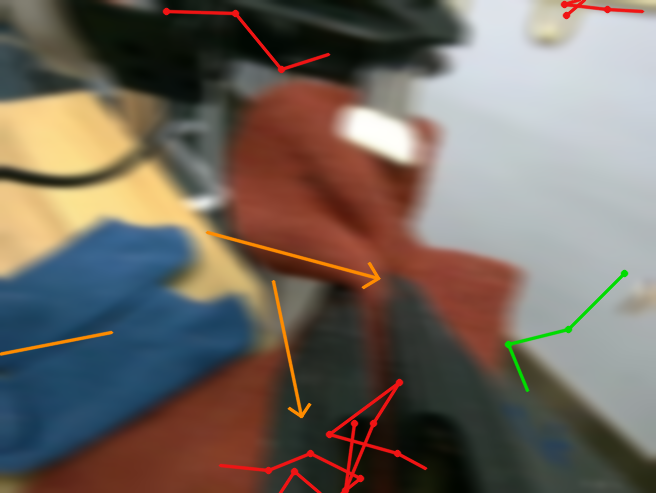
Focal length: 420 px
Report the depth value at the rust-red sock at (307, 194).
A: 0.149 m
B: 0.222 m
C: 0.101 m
C
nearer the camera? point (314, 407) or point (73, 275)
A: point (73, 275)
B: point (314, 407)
B
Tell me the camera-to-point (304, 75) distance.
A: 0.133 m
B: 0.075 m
A
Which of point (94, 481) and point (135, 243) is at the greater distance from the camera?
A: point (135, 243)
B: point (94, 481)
A
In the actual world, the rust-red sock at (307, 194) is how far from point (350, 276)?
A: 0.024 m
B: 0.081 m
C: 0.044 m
A
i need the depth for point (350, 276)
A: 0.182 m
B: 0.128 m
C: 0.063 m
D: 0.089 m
D
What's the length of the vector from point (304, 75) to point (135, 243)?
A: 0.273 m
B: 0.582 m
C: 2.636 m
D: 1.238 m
A
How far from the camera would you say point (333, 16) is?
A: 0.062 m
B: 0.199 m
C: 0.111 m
C
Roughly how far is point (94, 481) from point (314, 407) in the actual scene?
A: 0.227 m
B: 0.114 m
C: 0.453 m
A
